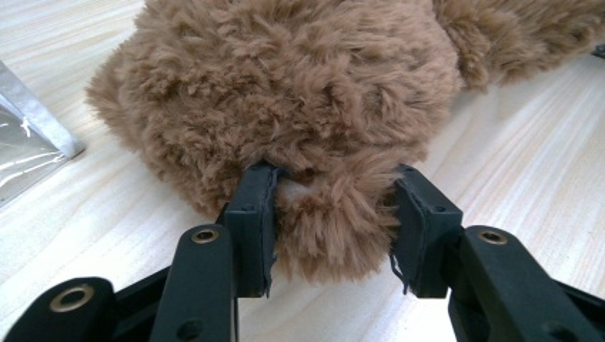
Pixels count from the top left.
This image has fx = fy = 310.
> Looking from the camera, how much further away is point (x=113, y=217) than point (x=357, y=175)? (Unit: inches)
2.7
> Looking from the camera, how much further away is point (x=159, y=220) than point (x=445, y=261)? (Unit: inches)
3.3
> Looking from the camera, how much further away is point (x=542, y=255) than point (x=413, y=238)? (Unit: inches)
3.5
